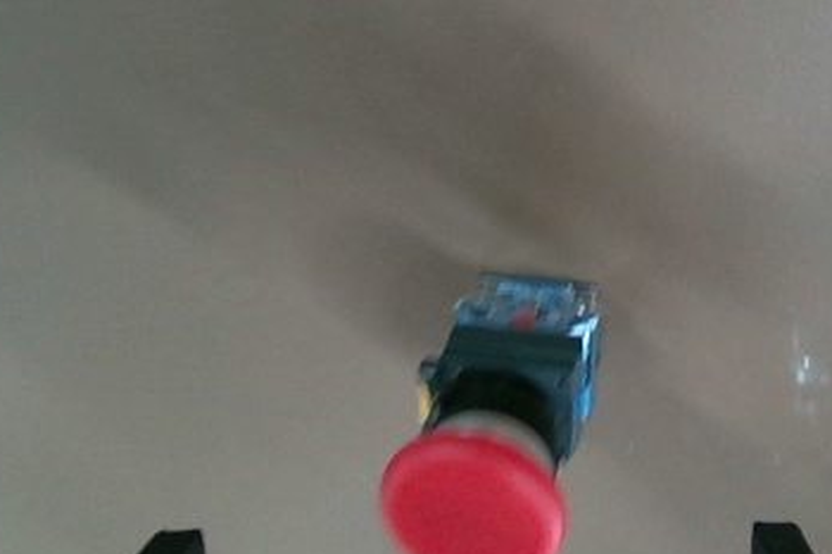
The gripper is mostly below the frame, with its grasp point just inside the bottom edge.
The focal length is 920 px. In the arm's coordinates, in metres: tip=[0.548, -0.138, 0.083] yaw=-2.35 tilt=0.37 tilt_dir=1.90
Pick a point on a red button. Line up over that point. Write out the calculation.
Red button: pixel (469, 510)
Where the gripper would land: (509, 463)
Gap right in the picture ≈ -0.007 m
Gap up in the picture ≈ -0.008 m
Picture right, in the arm's axes = (cos(yaw), sin(yaw)) = (cos(-2.35), sin(-2.35)) = (-0.703, -0.711)
Picture up, in the arm's axes = (-sin(yaw), cos(yaw)) = (0.711, -0.703)
Move = gap right * picture right + gap up * picture up = -0.007 * (-0.703, -0.711) + (-0.008) * (0.711, -0.703) = (-0.001, 0.011) m
New position = tip + move = (0.548, -0.138) + (-0.001, 0.011) = (0.547, -0.127) m
Length of the move = sqrt((-0.001)^2 + 0.011^2) = 0.011 m
Already lined up (within 0.02 m)? 0.011 < 0.02, so yes
